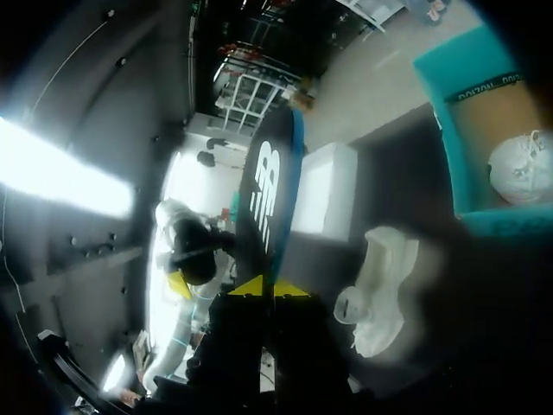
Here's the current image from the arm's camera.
Prompt: For this image, determine the depth of the shoe at (x=380, y=293).
Response: 0.25 m.

Prompt: For this image, determine the depth of point (x=333, y=65).
Response: 2.29 m.

Prompt: For this image, determine the depth of point (x=215, y=201).
Response: 4.46 m.

Prompt: For this image, determine the depth of point (x=311, y=66).
Response: 2.98 m.

Prompt: For this image, determine the depth of point (x=361, y=212).
Response: 0.47 m.

Prompt: For this image, determine the depth of point (x=212, y=130).
Response: 4.57 m.

Prompt: camera to point (x=148, y=99) distance pls
Response: 2.52 m.

